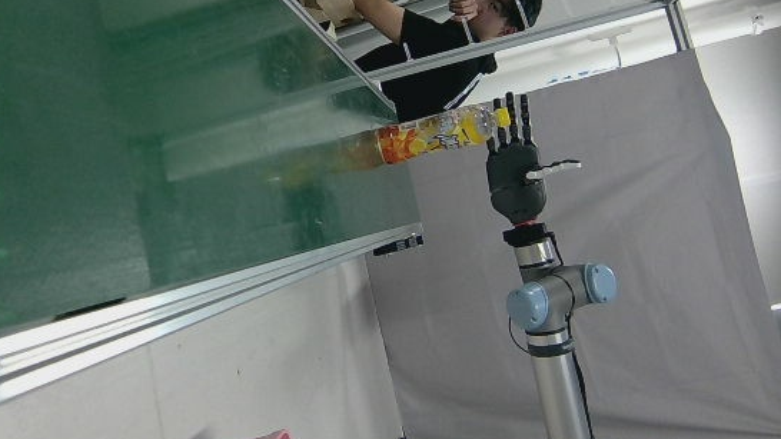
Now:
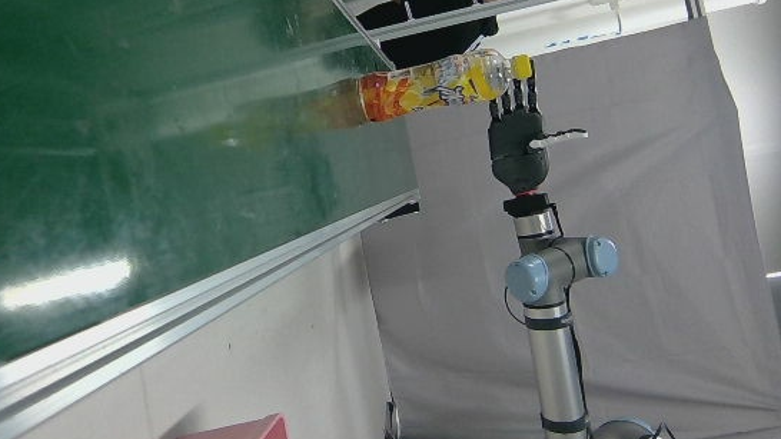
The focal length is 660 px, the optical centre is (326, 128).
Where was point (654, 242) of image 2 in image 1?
[656, 270]
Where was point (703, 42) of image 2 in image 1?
[691, 73]
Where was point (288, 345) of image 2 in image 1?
[296, 374]
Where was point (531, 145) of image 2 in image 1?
[527, 176]
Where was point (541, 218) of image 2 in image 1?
[540, 247]
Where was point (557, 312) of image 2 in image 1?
[558, 338]
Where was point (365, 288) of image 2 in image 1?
[374, 323]
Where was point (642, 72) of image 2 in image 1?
[635, 104]
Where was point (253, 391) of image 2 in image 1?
[262, 416]
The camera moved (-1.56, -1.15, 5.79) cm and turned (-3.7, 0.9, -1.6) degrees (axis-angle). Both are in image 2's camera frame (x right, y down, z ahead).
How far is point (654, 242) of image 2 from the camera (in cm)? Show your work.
In image 1: (656, 270)
Lens distortion: small
Corrected for the turn = (656, 270) rotated by (3.7, -0.9, 1.6) degrees = (636, 234)
Disparity in x = 636 - 654 = -18 px
Pixels from centre = 636 - 326 = 310 px
Depth = (focal length · move right - pixels from centre · move ahead) / disparity = (660 · (-1.56) - 310 · 5.79) / (-18) = (-1029.6 - 1794.9) / (-18) = -2824.5 / (-18) = 156.9 cm
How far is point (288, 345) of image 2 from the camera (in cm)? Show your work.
In image 1: (296, 374)
Lens distortion: small
Corrected for the turn = (296, 374) rotated by (3.7, -0.9, 1.6) degrees = (280, 326)
Disparity in y = 326 - 345 = -19 px
Pixels from centre = 326 - 128 = 198 px
Depth = (focal length · move down - pixels from centre · move ahead) / disparity = (660 · (-1.15) - 198 · 5.79) / (-19) = (-759 - 1146.42) / (-19) = -1905.42 / (-19) = 100.3 cm
